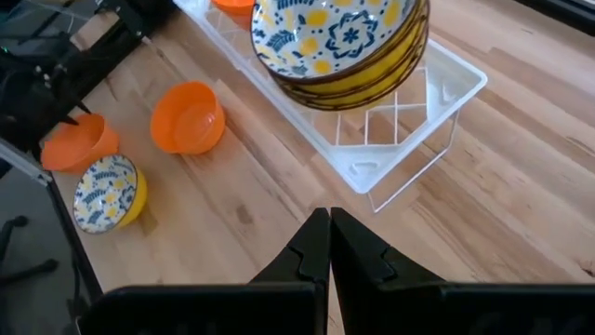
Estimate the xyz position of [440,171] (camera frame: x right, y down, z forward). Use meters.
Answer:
(0.167, 0.006, 0.369)

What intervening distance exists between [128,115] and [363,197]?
0.456 metres

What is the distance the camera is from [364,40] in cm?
22.0

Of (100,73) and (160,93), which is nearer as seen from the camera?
(160,93)

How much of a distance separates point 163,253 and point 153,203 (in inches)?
3.31

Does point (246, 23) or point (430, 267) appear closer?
point (246, 23)

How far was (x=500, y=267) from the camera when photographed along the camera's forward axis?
32.3cm

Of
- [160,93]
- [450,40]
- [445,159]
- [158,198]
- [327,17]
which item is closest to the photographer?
[327,17]

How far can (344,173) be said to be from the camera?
247 mm

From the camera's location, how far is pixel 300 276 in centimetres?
5.9

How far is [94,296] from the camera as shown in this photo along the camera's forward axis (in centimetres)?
45.8

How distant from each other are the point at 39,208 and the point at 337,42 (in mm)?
2102

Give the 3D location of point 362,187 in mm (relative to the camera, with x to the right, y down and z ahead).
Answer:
(46, 16, 237)

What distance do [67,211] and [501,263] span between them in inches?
26.29

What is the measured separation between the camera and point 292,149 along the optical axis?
1.435 ft

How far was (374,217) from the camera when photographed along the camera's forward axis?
37.6cm

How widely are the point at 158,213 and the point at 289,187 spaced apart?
0.723 ft

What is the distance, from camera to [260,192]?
43.2cm

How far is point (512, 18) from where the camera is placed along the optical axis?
15.65 inches

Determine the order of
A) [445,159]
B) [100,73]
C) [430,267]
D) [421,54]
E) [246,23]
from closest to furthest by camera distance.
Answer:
[421,54], [246,23], [430,267], [445,159], [100,73]

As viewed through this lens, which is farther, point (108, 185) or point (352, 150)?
point (108, 185)

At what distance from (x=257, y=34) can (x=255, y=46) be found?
0.54 inches

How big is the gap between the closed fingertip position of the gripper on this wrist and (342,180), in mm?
296

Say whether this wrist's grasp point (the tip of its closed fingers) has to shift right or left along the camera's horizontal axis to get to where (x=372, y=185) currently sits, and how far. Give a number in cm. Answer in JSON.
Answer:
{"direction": "right", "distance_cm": 4.3}

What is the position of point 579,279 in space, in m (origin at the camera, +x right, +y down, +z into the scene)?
(0.277, 0.113, 0.301)

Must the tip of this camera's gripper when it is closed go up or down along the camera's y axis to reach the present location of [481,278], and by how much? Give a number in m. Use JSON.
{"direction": "down", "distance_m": 0.103}

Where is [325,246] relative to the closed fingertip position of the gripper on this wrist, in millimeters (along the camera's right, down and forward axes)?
(-5, 1, -35)
